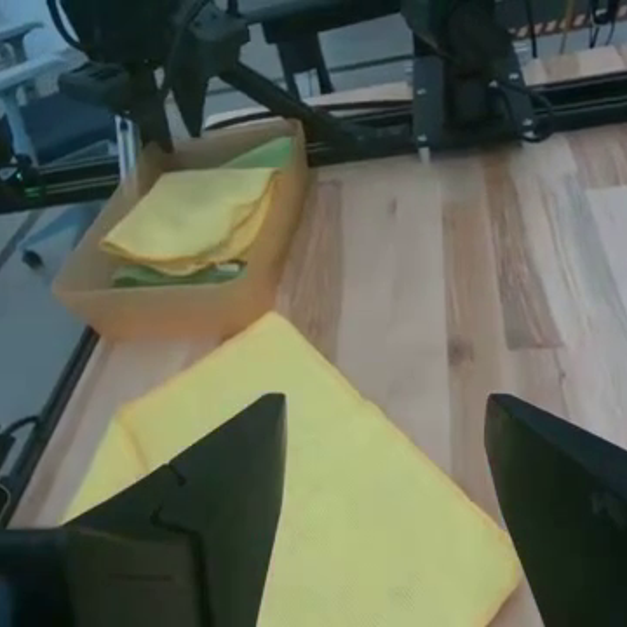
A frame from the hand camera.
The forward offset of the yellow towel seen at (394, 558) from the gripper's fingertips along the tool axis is sixteen centimetres.
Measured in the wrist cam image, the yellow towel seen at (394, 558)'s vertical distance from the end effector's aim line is nineteen centimetres down.
